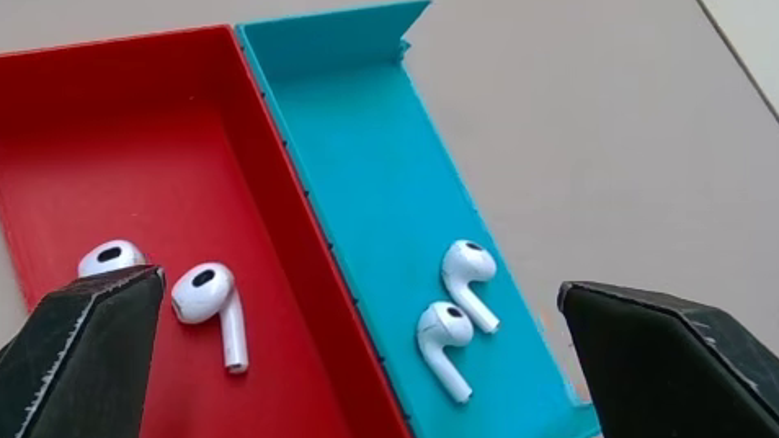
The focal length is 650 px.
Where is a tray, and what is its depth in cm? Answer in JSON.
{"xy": [294, 286], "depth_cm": 18.6}
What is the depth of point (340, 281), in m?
0.163
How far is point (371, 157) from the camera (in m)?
0.218
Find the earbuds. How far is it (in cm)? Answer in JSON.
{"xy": [451, 319], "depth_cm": 18.8}
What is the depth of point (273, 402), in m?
0.175
